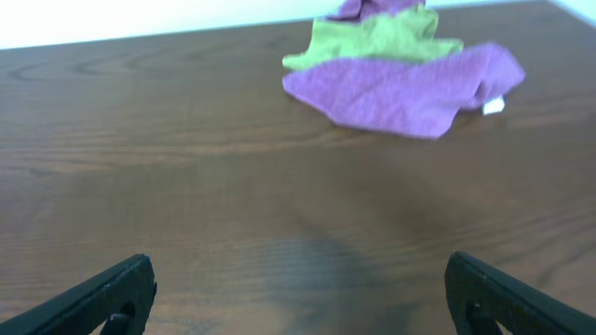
Query: How far are the tips of the gripper jaws from the small white tag? Give it in inches.
Result: 15 in
Query: Tell me how far the end effector's fingertips are from the cloth located at (x=396, y=97). Give it in inches.
Result: 11 in
